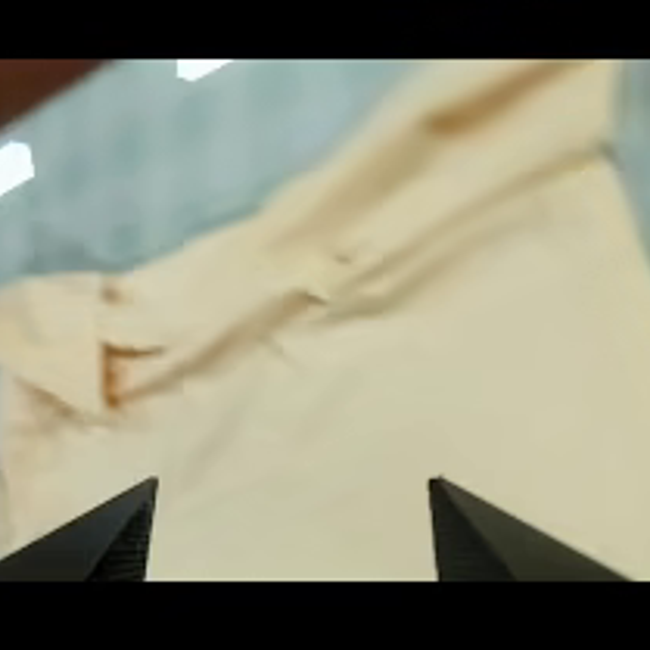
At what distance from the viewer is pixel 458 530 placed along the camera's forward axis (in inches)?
6.77

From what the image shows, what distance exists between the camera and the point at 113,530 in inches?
6.06

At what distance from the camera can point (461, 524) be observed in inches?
6.65

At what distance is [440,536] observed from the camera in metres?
0.185

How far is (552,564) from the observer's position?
140 mm

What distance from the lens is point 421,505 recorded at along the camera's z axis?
0.354 meters

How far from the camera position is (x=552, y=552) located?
14.5 cm
